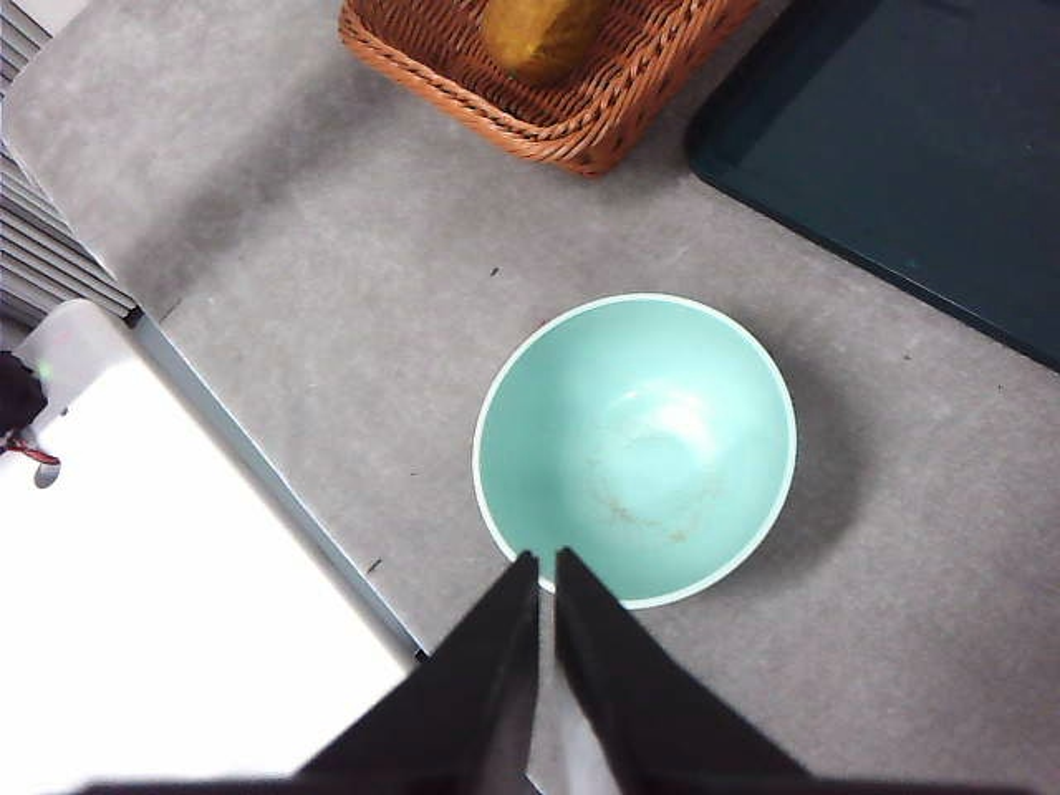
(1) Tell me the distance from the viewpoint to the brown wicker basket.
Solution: 32.4 centimeters
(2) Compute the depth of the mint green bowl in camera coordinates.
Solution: 32.6 centimeters
